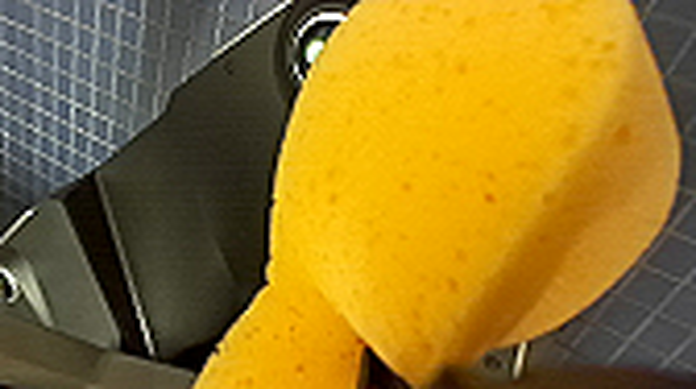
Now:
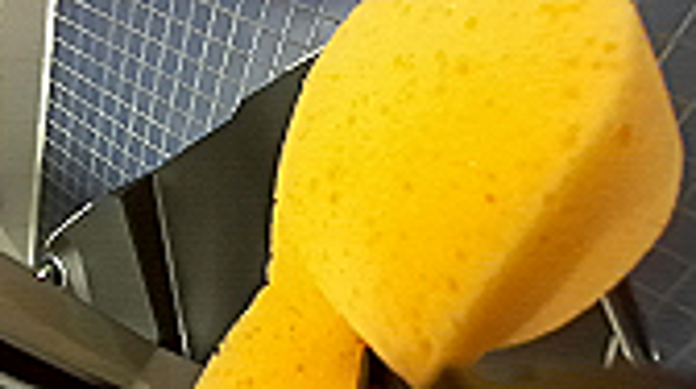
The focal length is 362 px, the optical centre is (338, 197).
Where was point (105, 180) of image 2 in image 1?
[53, 179]
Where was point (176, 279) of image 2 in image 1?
[134, 283]
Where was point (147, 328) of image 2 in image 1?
[108, 331]
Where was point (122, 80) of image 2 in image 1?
[56, 72]
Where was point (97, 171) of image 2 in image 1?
[43, 171]
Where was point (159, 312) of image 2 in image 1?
[118, 314]
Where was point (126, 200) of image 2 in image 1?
[68, 203]
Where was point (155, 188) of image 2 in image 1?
[99, 187]
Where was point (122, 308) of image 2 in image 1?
[80, 313]
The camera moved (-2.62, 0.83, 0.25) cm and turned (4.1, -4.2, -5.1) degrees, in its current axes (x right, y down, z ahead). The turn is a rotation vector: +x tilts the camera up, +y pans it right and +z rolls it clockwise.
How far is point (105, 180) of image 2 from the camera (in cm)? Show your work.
In image 1: (53, 179)
Lens distortion: small
Without the rotation = (53, 179) rotated by (-4.1, 4.2, 5.1) degrees = (96, 182)
Parallax in x = 96 − 105 = -9 px, too small to triangulate
Depth by eye ≈ 89.8 cm
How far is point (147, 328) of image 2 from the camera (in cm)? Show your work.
In image 1: (108, 331)
Lens distortion: small
Without the rotation = (108, 331) rotated by (-4.1, 4.2, 5.1) degrees = (126, 335)
Parallax in x = 126 − 147 = -21 px
Pixels from centre = 126 − 338 = -212 px
Depth = (focal length × move right − pixels from centre × move ahead) / parallax = (362 × (-2.62) − (-212) × 0.25) / (-21) = (-948.44 − (-53)) / (-21) = -895.44 / (-21) = 42.6 cm
